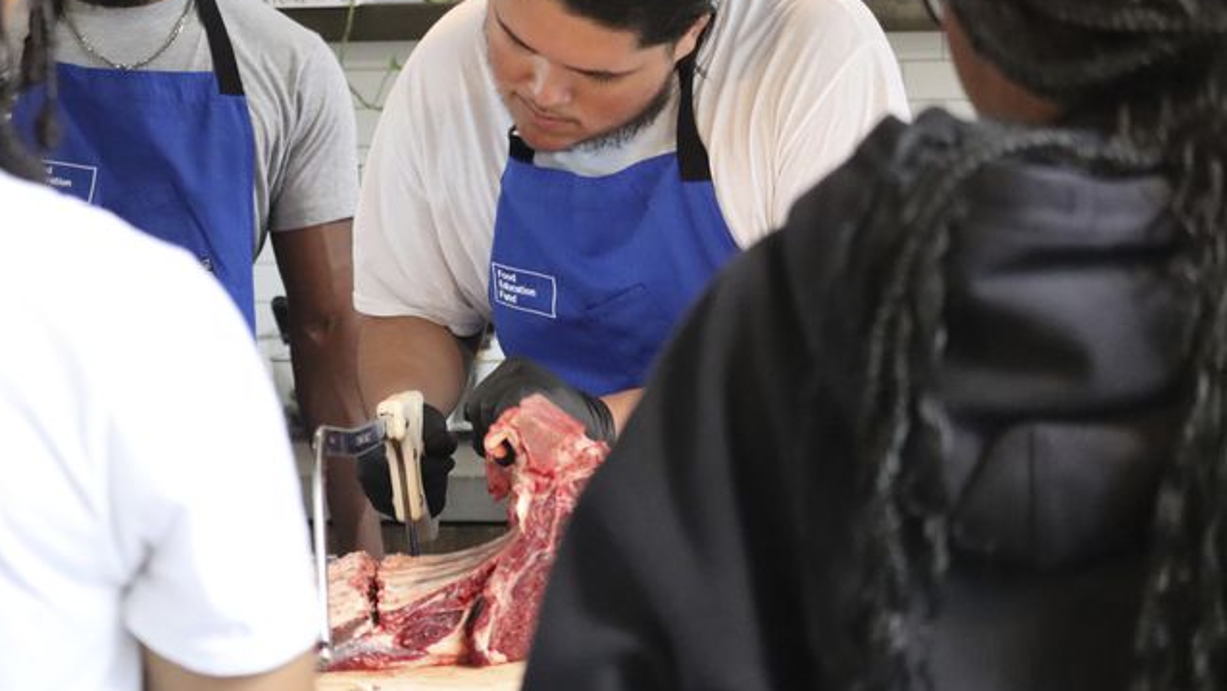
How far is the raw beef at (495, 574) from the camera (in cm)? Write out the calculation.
Opposite edges: (333, 671), (601, 441)
Physical size ≈ 38.1 cm
Size in pixels = sqrt((601 - 333)^2 + (671 - 441)^2) = 353 px
Focal length ≈ 1860 px
Distance = focal length * physical size / size in pixels = 1860 * 38.1 / 353 = 200.8 cm
